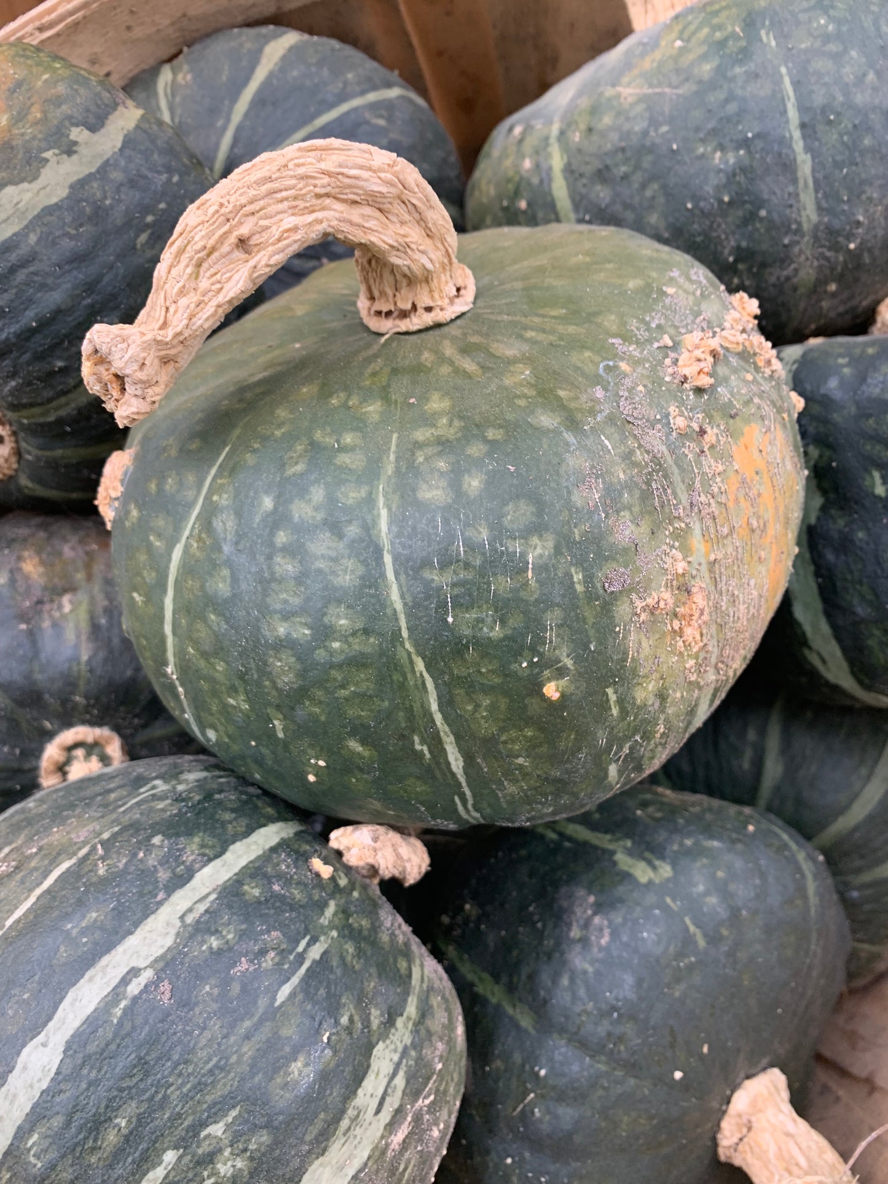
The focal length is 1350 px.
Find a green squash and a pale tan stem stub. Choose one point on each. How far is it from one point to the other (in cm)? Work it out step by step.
Green squash: pixel (463, 532), depth ~ 30.8 cm
Pale tan stem stub: pixel (264, 243), depth ~ 31.1 cm
Offset in the image plane ~ 8.1 cm
Depth offset = 31.1 - 30.8 = 0.3 cm
Distance = sqrt(offset in the image plane**2 + depth offset**2) = sqrt(8.1**2 + 0.3**2) = 8.1 cm
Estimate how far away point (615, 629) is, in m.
0.31
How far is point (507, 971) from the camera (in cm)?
38.3
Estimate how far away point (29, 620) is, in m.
0.43
